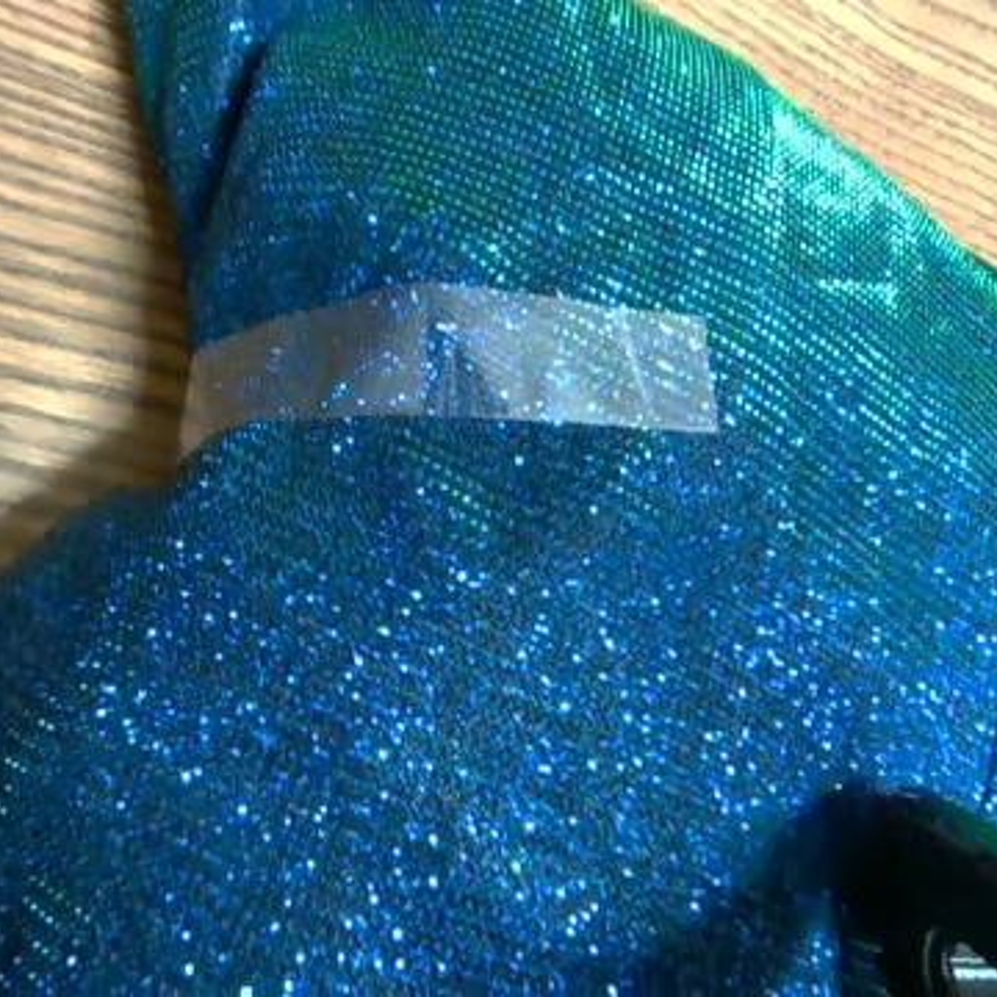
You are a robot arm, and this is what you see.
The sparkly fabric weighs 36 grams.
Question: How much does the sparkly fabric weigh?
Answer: 36 grams

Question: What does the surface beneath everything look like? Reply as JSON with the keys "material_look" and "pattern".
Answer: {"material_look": "wood", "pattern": "striped grain"}

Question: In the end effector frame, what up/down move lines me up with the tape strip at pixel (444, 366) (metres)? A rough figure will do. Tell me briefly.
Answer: 0.04 meters up.

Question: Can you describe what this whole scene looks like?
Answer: A shimmering blue-green fabric fills most of the view, with a piece of translucent tape stuck across it. Striped wood grain shows in the upper corners and along the left side, and a dark object pokes in at the lower right.

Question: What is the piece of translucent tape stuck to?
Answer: The shiny blue-green fabric

